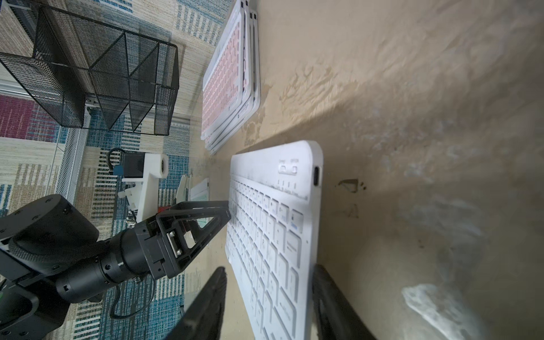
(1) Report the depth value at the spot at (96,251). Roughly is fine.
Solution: Roughly 23 centimetres.
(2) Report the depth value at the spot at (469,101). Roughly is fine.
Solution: Roughly 8 centimetres.
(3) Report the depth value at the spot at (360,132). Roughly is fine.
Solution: Roughly 13 centimetres.
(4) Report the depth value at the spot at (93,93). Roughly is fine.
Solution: Roughly 66 centimetres.
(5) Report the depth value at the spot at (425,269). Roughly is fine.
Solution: Roughly 9 centimetres.
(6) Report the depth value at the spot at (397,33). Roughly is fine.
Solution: Roughly 11 centimetres.
